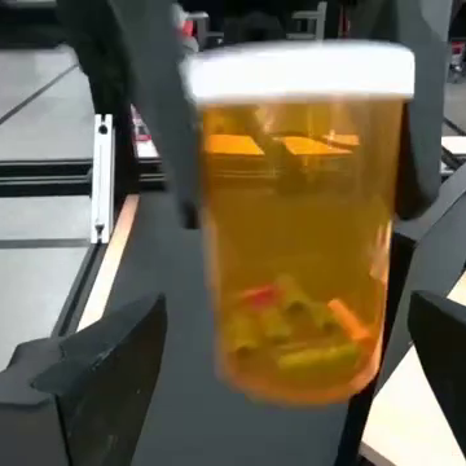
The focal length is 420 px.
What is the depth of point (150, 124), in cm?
8.4
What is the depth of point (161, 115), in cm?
8.3
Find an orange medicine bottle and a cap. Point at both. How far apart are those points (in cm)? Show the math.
Orange medicine bottle: pixel (303, 246), depth ≈ 8.3 cm
Cap: pixel (299, 74), depth ≈ 7.0 cm
Offset in the image plane ≈ 2.9 cm
Depth offset = 8.3 − 7.0 = 1.3 cm
Total distance = √(offset in the image plane² + depth offset²) = √(2.9² + 1.3²) = 3.2 cm
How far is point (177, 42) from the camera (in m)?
0.087
